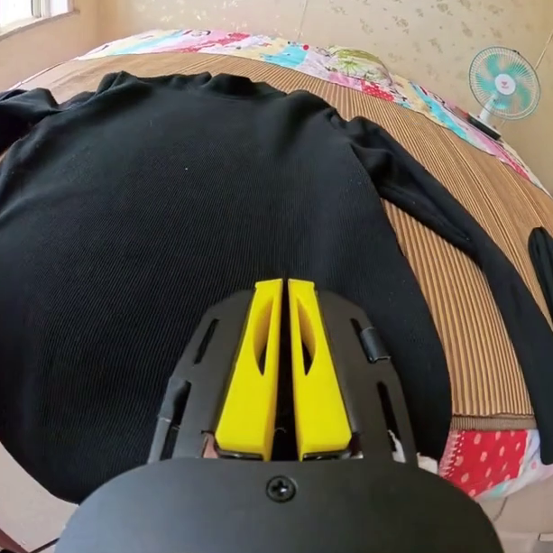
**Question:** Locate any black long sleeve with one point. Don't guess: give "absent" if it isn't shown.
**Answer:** (163,212)

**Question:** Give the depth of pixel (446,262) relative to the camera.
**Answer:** 0.228 m

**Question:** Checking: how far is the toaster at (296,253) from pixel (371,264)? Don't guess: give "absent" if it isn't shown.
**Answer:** absent

